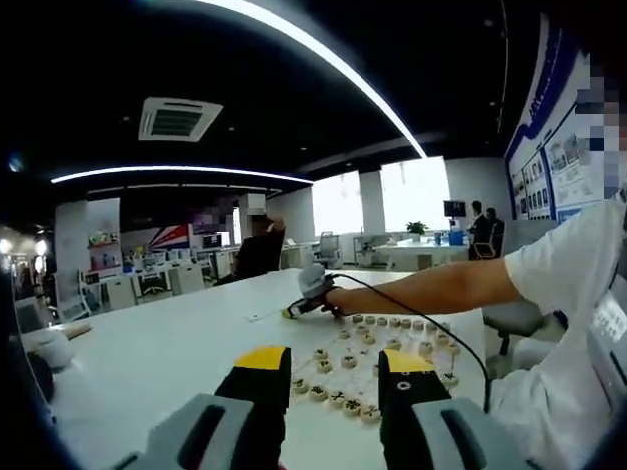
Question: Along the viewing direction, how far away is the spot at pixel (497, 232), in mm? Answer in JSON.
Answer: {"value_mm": 2562}

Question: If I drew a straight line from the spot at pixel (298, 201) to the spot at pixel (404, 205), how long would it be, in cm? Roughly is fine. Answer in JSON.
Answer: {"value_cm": 324}

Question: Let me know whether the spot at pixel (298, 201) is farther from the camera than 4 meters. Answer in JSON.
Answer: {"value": true}

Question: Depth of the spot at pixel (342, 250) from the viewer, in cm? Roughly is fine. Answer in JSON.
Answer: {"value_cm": 537}

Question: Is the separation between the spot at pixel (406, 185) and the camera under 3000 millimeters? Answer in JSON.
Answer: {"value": false}

